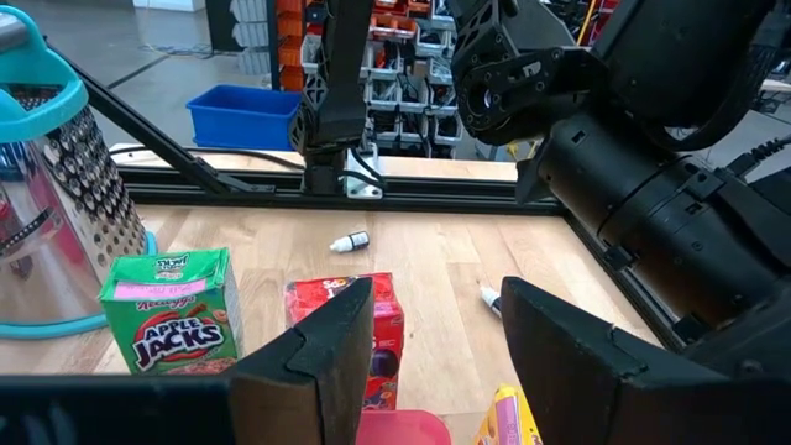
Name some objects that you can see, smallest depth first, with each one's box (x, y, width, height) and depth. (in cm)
red box: [284, 273, 120, 137]; 25.4 cm
green cereal box: [100, 248, 142, 127]; 26.2 cm
metal grater: [0, 85, 147, 239]; 32.2 cm
small white bottle: [330, 231, 40, 22]; 48.5 cm
white storage bin: [366, 42, 38, 38]; 194.7 cm
white storage bin: [365, 79, 37, 32]; 202.9 cm
white storage bin: [397, 75, 32, 37]; 206.3 cm
white storage bin: [370, 111, 29, 31]; 212.6 cm
white storage bin: [399, 112, 30, 31]; 214.0 cm
white storage bin: [232, 22, 36, 26]; 227.2 cm
white storage bin: [237, 48, 34, 27]; 237.8 cm

